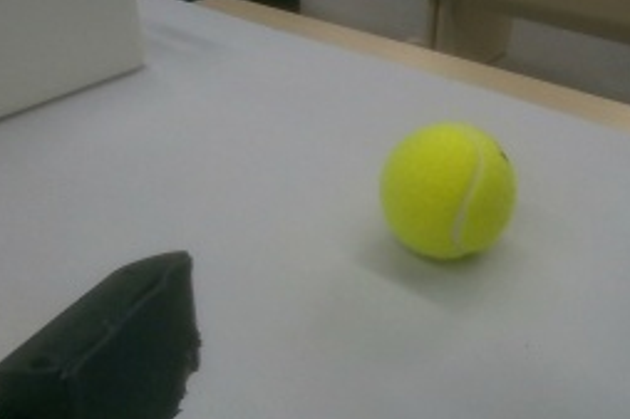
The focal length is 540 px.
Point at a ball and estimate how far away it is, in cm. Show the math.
Position in the image: (450, 192)
Opposite edges: (447, 122), (447, 259)
Size in pixels = 259 − 122 = 137 px
Actual size ≈ 6.5 cm
Depth = focal length × actual size ÷ size in pixels = 540 × 6.5 ÷ 137 = 25.6 cm
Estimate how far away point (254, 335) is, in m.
0.242
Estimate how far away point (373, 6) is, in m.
2.727
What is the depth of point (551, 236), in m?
0.300
